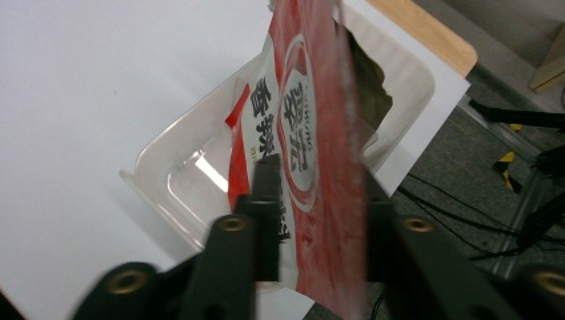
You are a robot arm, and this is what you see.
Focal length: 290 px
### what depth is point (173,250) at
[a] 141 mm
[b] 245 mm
b

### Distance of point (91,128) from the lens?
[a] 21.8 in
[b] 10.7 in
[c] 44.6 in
b

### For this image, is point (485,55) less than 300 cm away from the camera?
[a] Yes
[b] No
a

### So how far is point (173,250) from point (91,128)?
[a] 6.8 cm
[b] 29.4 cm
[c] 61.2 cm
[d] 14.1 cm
d

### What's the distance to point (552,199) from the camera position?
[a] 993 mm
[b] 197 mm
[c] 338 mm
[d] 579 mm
a

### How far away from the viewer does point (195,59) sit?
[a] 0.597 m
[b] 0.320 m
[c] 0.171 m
b

